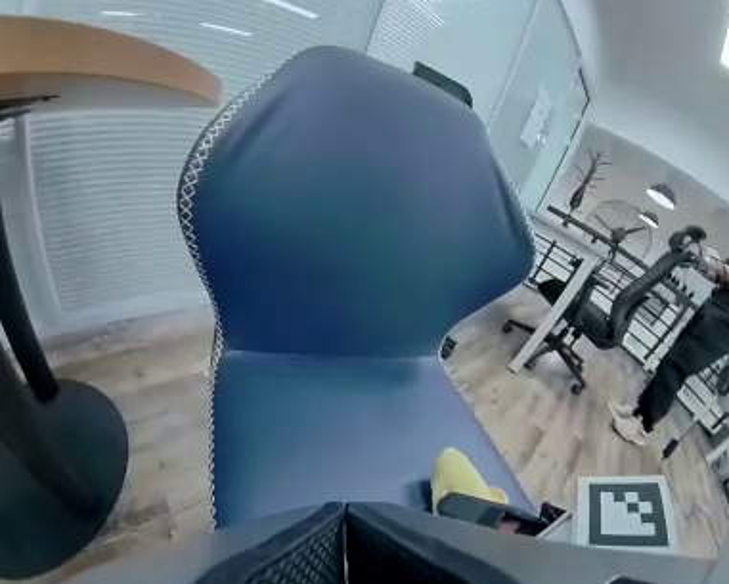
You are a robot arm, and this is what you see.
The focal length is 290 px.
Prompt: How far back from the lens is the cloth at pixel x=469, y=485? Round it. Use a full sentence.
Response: The cloth at pixel x=469, y=485 is at a depth of 22 cm.

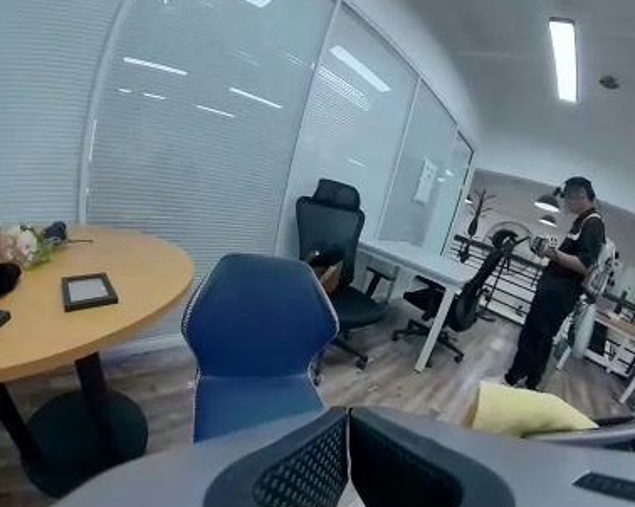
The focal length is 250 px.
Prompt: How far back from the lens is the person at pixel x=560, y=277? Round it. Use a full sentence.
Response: The person at pixel x=560, y=277 is at a depth of 120 cm.

